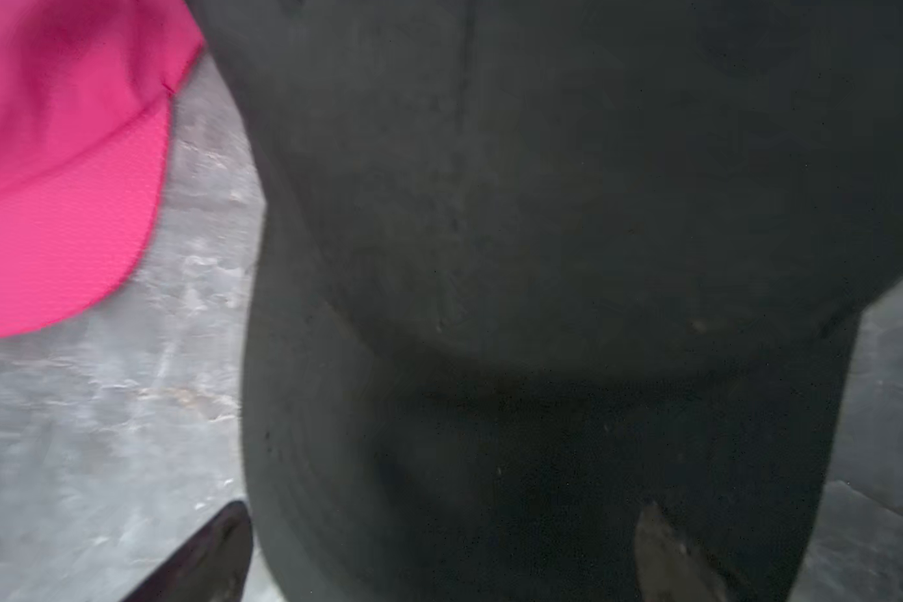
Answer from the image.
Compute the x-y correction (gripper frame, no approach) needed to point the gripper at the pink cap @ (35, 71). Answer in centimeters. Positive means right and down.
-19.7, -7.9

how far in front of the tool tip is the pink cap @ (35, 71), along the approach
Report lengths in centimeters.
16.6

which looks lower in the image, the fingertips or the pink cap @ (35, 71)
the fingertips

